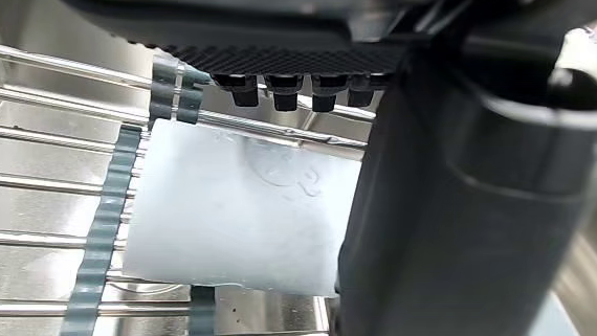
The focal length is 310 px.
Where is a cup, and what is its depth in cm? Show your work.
Position in the image: (237, 218)
Edges: (225, 285), (254, 138)
Apparent span = sqrt((254 - 225)^2 + (285 - 138)^2) = 150 px
True span ≈ 7.7 cm
Depth = focal length * true span / apparent span = 310 * 7.7 / 150 = 15.9 cm
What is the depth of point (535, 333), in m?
0.172
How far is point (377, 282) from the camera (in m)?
0.063
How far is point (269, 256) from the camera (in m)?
0.157
